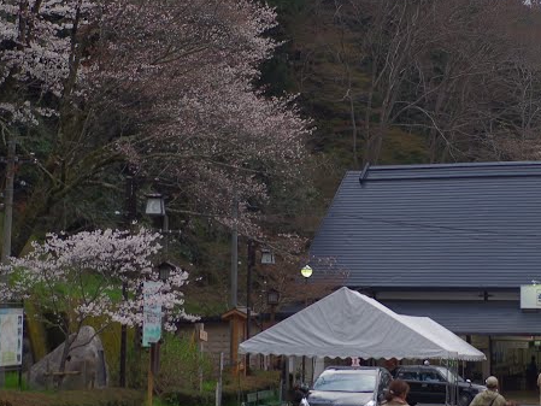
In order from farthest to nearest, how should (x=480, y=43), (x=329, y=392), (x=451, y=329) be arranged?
1. (x=480, y=43)
2. (x=451, y=329)
3. (x=329, y=392)

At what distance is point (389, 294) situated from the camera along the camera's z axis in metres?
42.6

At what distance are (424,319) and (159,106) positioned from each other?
29.3 feet

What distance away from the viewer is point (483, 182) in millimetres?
45440

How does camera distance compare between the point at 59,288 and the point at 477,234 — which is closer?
the point at 59,288

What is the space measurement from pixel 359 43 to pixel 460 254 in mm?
9846

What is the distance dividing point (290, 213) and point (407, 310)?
548 centimetres

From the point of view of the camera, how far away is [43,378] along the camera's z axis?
24.4 meters

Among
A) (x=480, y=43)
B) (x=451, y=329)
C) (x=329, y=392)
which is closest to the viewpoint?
(x=329, y=392)

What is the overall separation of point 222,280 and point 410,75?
13.3m

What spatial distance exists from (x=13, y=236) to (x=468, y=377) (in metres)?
24.3

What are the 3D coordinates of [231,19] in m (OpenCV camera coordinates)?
(-0.85, -4.06, 26.39)

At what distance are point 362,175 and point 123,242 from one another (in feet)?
78.2

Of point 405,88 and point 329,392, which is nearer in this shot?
point 329,392

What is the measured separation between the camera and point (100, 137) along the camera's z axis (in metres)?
27.1

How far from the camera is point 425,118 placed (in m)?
51.8

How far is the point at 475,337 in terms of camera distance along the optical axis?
1649 inches

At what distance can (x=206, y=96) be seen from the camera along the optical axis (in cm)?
2603

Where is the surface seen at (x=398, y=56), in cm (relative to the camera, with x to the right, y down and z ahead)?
(500, -575, 4636)

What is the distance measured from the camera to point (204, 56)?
85.7ft

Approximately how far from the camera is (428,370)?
33.5 metres

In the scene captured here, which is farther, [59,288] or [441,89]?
[441,89]

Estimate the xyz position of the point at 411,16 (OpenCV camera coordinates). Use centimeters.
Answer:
(552, -731, 4632)
